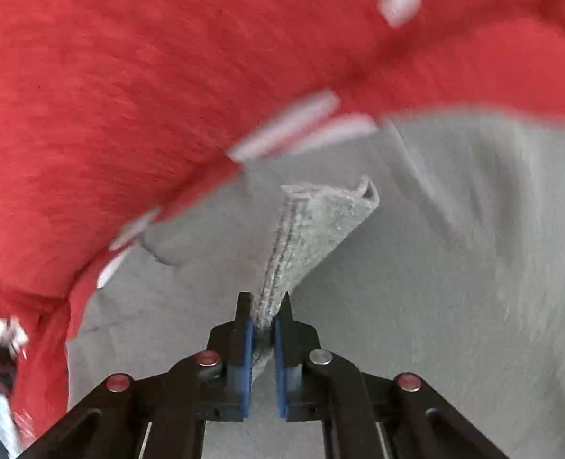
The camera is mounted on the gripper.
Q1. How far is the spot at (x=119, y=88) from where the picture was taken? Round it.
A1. About 13 centimetres

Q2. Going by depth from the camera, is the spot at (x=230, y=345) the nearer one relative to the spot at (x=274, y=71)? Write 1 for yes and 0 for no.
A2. 1

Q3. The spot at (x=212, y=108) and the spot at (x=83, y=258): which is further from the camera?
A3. The spot at (x=83, y=258)

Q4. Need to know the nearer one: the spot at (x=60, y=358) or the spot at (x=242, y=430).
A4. The spot at (x=242, y=430)

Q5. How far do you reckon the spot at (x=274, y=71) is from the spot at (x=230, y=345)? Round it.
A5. About 14 centimetres

